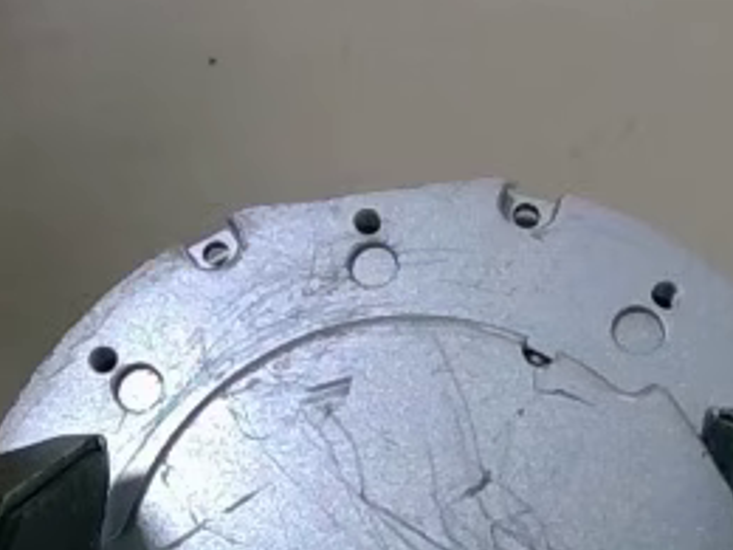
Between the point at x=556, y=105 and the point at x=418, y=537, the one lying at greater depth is the point at x=556, y=105.
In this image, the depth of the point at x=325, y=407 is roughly 102 millimeters.
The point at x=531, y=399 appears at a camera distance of 103 millimeters.
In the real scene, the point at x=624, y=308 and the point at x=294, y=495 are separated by 36 millimeters, point to point.
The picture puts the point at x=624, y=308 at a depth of 107 millimeters.
